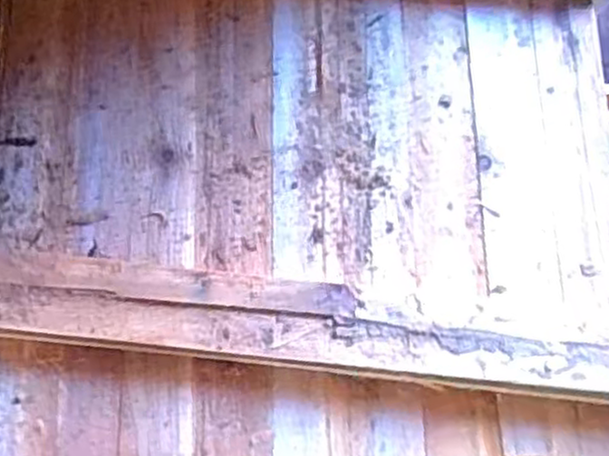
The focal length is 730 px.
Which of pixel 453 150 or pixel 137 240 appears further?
pixel 453 150

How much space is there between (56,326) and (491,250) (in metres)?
0.31

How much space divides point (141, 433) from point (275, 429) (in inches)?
3.56

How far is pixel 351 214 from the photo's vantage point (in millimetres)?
544

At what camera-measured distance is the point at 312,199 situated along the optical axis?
54.3cm

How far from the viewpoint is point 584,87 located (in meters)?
0.59

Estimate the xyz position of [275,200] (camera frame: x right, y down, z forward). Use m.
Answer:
(-0.022, -0.020, 0.537)

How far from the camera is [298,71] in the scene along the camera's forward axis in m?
0.57

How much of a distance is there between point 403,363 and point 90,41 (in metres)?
0.34

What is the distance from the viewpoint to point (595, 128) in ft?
1.91

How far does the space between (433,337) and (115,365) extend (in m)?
0.21

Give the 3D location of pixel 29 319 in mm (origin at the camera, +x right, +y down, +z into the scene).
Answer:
(-180, 60, 460)

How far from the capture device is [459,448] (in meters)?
0.51

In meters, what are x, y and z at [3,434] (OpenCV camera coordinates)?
(-0.202, 0.139, 0.471)

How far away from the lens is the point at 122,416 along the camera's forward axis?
0.48 m

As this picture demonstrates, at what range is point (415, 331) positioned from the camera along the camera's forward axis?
19.22 inches

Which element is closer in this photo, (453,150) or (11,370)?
(11,370)

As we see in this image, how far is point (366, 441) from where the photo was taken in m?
0.50

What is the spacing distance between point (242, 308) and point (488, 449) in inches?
7.61

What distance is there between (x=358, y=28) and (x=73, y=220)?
0.27 m
